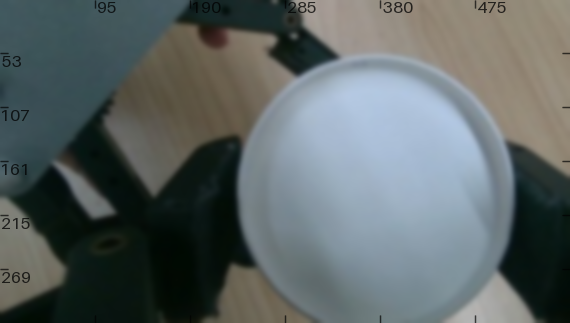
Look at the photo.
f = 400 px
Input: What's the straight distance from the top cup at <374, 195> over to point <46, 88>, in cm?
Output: 6.7
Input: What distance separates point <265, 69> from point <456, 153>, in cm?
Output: 20.5
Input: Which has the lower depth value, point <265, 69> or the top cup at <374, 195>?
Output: top cup at <374, 195>
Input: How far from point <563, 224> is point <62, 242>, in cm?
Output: 12.9
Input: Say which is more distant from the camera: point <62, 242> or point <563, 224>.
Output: point <62, 242>
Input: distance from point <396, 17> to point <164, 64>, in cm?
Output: 16.4
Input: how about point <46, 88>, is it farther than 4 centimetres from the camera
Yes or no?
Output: yes
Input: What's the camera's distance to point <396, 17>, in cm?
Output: 26.6
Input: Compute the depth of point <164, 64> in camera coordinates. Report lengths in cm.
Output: 27.3
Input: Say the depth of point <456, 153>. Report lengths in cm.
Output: 7.8
